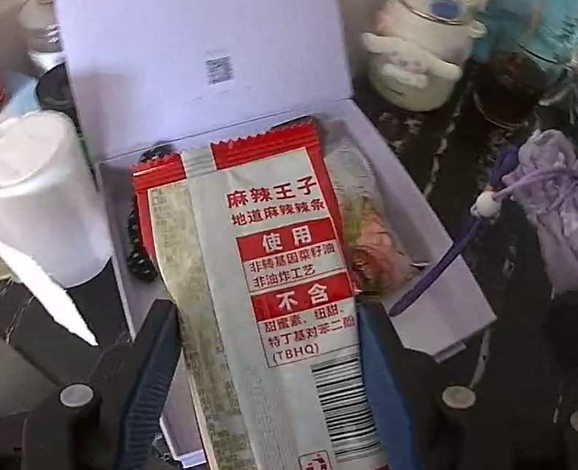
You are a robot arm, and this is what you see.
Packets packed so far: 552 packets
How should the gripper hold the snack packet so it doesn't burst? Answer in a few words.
Gently, by both side edges
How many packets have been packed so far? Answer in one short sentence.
So far, 552 packets have been packed.
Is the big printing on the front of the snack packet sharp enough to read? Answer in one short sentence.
Yes, the big printing on the packet is clear enough to read.
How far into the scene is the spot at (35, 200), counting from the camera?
I'd estimate 23.1 cm.
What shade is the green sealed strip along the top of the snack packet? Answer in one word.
Red
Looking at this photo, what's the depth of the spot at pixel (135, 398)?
I'd say 8.5 cm.
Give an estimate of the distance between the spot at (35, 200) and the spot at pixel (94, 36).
Estimated: 13.7 cm.
